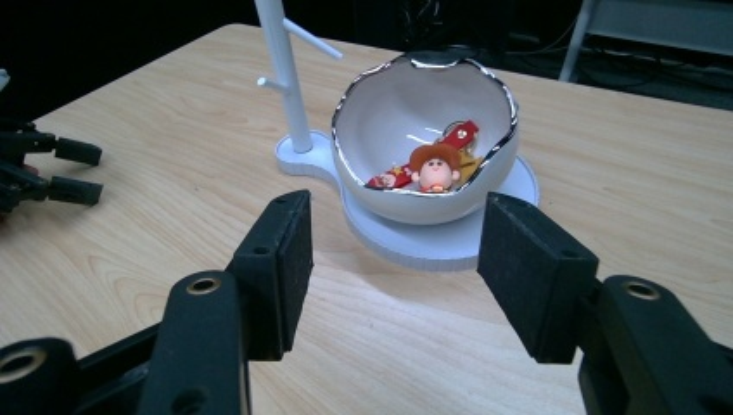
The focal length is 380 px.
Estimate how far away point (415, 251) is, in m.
0.280
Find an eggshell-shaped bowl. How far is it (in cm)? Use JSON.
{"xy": [410, 95], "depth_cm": 32.7}
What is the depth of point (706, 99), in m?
1.473
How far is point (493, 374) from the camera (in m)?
0.229
